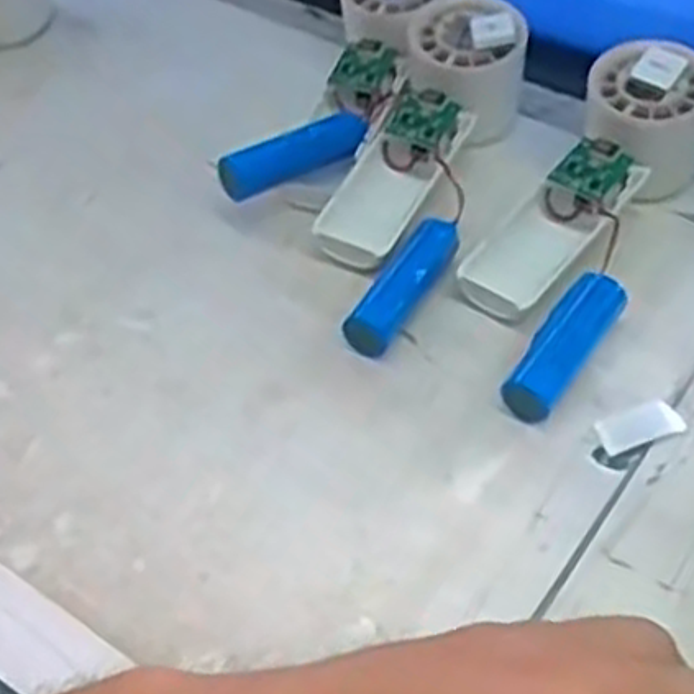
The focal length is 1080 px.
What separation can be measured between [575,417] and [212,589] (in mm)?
157

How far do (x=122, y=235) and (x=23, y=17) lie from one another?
18.2 centimetres

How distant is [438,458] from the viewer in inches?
16.50

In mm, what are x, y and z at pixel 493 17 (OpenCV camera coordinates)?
(70, -158, 522)

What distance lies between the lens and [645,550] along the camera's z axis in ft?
1.274

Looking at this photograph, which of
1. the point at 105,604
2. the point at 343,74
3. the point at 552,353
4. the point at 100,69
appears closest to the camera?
the point at 105,604

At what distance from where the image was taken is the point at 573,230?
49.4cm

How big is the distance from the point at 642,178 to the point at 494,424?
145mm

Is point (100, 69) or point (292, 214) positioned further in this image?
point (100, 69)

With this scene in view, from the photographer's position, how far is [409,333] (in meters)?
0.463

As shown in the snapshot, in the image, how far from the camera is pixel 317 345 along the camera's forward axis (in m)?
0.460

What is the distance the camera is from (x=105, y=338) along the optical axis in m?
0.470

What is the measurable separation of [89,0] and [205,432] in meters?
0.330

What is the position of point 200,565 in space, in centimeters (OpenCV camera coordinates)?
(-5.3, 7.9, 39.2)

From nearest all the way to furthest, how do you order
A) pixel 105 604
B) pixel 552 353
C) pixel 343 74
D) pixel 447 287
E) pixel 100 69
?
pixel 105 604 → pixel 552 353 → pixel 447 287 → pixel 343 74 → pixel 100 69

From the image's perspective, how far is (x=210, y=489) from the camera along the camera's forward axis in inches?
16.32

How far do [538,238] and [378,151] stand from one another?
88mm

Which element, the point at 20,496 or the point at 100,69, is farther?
the point at 100,69

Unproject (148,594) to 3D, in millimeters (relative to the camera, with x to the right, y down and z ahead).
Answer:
(-71, 89, 388)

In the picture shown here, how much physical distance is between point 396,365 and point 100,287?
14.0cm

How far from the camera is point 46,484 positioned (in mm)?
419

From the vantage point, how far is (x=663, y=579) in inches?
14.94

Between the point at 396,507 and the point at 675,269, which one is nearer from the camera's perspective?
the point at 396,507
